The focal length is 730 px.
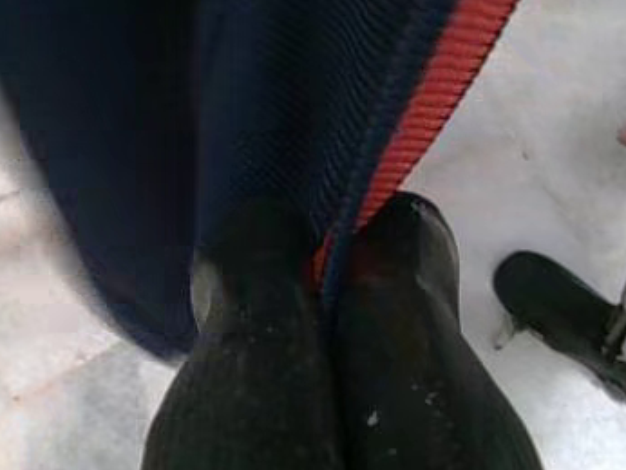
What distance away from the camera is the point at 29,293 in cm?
71.1

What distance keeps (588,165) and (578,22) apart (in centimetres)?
16.5

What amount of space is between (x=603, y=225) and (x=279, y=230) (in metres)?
0.717

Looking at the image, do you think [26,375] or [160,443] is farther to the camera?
[26,375]

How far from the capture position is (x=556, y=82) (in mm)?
774

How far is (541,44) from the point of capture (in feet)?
2.582

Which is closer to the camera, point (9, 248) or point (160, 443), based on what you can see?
point (160, 443)

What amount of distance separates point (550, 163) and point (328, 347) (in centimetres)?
72.6

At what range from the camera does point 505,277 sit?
70.5 cm

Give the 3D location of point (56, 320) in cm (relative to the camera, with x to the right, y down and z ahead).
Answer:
(-25.3, 8.6, 70.5)

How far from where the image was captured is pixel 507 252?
72.4 cm

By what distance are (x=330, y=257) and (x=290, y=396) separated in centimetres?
1.9

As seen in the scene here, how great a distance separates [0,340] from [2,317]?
0.077ft

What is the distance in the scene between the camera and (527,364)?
697mm

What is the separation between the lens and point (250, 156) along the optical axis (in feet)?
0.359

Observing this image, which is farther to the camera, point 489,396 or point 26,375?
point 26,375

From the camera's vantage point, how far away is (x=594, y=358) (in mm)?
661

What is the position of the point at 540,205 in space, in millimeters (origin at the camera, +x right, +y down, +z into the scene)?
(226, -30, 738)

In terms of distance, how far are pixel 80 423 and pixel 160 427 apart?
68.7cm

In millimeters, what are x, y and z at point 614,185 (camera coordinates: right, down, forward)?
(301, -50, 747)

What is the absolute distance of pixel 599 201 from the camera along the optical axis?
741mm
